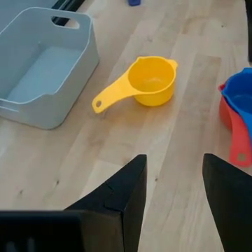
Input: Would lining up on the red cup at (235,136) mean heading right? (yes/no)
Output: yes
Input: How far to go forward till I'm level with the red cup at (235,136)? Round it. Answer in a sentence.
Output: Along the gripper's pointing direction, the red cup at (235,136) lies ahead of the fingertips by 7 in.
